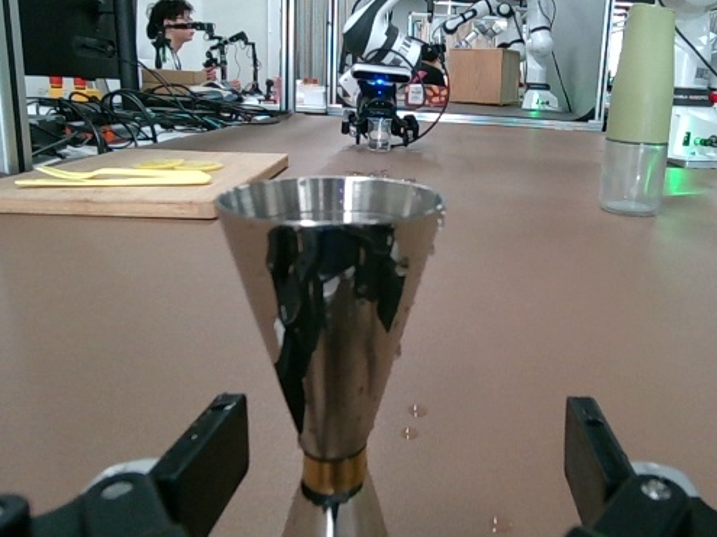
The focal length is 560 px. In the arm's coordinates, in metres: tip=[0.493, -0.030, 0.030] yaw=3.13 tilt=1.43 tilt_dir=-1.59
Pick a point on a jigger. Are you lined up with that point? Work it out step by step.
Jigger: pixel (333, 322)
Spot straight below the gripper: (406, 534)
Error right in the picture ≈ -0.012 m
Error up in the picture ≈ -0.049 m, after correcting for the viewing angle (in raw pixels, the point is above the landing spot)
Picture right, in the arm's axes = (cos(yaw), sin(yaw)) = (cos(3.13), sin(3.13)) = (-1.000, 0.012)
Picture up, in the arm's axes = (-sin(yaw), cos(yaw)) = (-0.012, -1.000)
Move = error right · picture right + error up · picture up = -0.012 · (-1.000, 0.012) + (-0.049) · (-0.012, -1.000) = (0.013, 0.049) m
New position = tip + move = (0.493, -0.030) + (0.013, 0.049) = (0.506, 0.019) m
Length of the move = √(0.013² + 0.049²) = 0.051 m
Lined up (within 0.02 m)? 0.051 ≥ 0.02, so no
